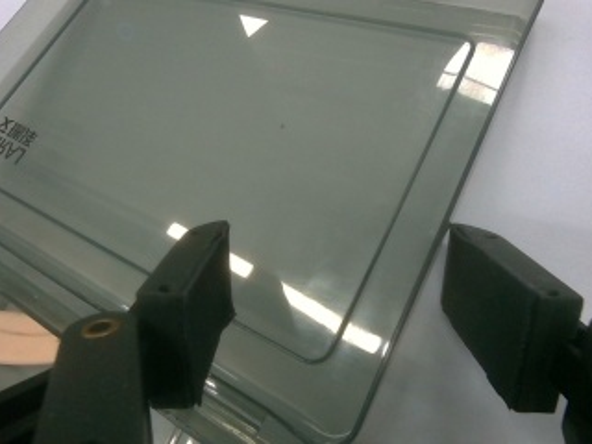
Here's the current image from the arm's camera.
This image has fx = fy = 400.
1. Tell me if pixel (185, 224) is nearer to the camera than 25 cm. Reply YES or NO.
YES.
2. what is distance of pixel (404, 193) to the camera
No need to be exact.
12 cm.
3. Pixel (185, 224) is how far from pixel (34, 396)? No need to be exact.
8 cm.
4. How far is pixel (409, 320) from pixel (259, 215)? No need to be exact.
6 cm.
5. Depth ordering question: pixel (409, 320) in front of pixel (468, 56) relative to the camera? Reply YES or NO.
YES.
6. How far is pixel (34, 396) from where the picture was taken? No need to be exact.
6 cm.
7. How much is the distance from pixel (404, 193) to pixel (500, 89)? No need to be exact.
4 cm.
